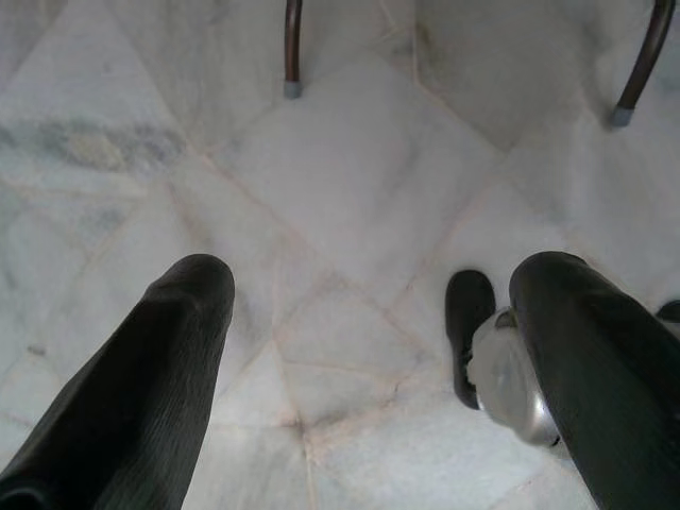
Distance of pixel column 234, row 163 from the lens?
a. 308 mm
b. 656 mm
b
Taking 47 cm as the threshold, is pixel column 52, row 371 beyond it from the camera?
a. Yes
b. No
a
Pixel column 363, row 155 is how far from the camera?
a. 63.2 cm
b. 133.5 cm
a
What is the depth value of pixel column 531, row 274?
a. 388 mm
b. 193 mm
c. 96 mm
c
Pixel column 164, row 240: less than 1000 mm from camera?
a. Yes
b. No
a
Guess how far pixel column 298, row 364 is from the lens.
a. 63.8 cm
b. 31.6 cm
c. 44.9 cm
a
